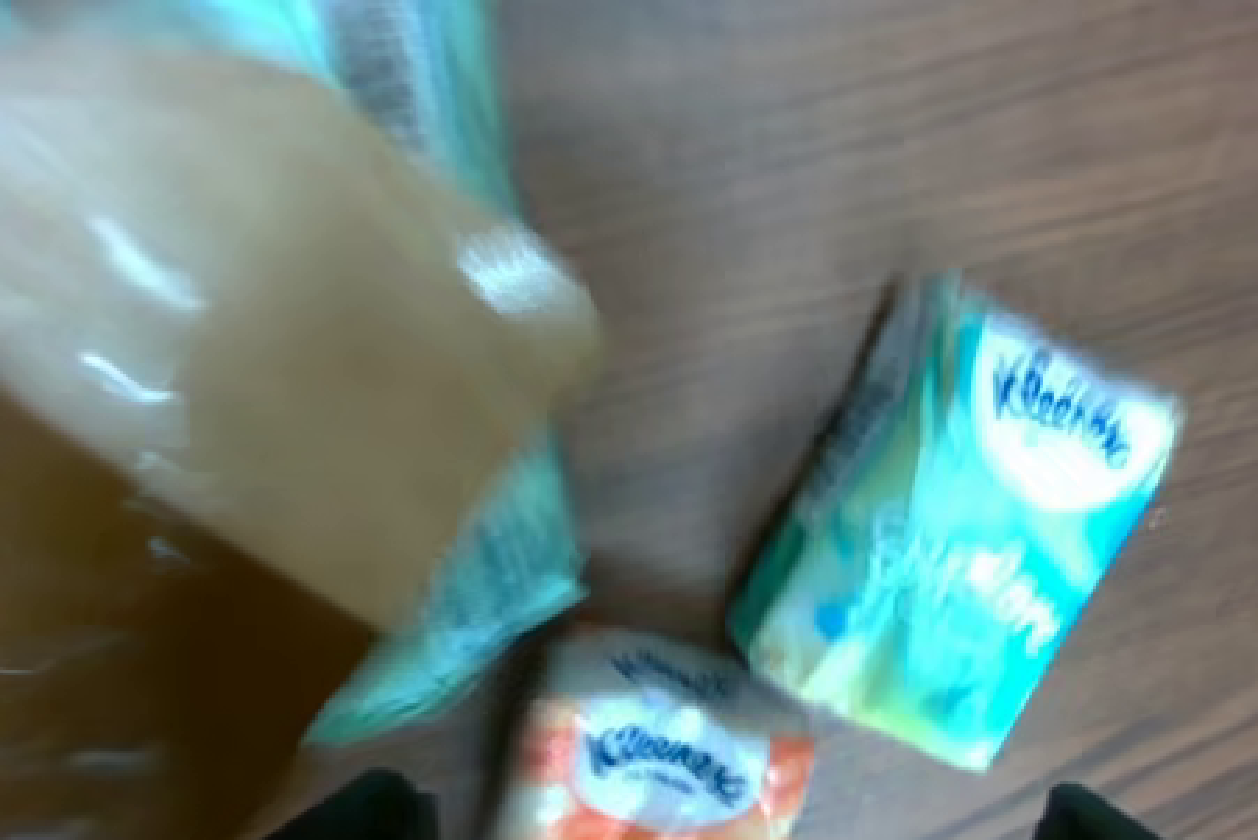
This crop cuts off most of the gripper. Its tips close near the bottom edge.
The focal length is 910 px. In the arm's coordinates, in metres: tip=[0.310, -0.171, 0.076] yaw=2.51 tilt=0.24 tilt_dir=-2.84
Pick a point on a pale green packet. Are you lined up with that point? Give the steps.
Pale green packet: pixel (983, 484)
Going straight down, the gripper lands at: (663, 568)
Offset right in the picture ≈ 0.050 m
Offset up in the picture ≈ 0.023 m
Picture right, in the arm's axes = (cos(yaw), sin(yaw)) = (cos(2.51), sin(2.51)) = (-0.807, 0.590)
Picture up, in the arm's axes = (-sin(yaw), cos(yaw)) = (-0.590, -0.807)
Move = offset right × picture right + offset up × picture up = 0.050 × (-0.807, 0.590) + 0.023 × (-0.590, -0.807) = (-0.054, 0.011) m
New position = tip + move = (0.310, -0.171) + (-0.054, 0.011) = (0.256, -0.160) m
Distance to move = √((-0.054)² + 0.011²) = 0.055 m
Lined up (within 0.02 m)? 0.055 ≥ 0.02, so no
